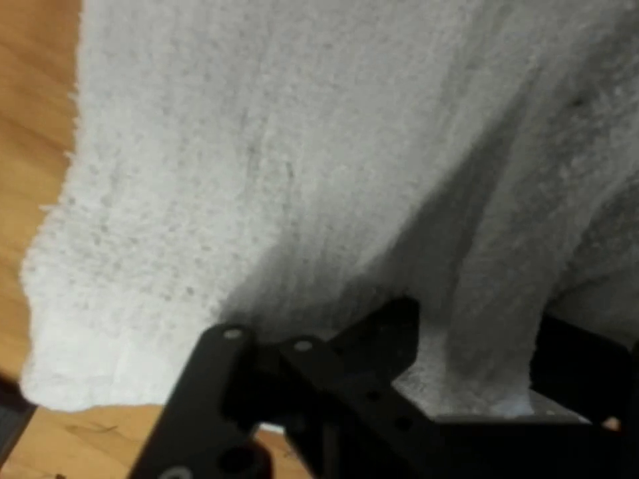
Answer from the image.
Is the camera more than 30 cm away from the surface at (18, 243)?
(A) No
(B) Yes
(A) No
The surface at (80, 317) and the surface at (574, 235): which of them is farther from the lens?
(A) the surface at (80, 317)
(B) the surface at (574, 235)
(A) the surface at (80, 317)
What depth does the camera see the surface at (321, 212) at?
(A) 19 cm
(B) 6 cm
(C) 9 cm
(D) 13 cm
(D) 13 cm
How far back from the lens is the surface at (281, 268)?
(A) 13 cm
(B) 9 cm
(A) 13 cm
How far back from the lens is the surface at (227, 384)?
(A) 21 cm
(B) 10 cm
(B) 10 cm
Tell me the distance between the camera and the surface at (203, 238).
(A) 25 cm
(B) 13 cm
(B) 13 cm
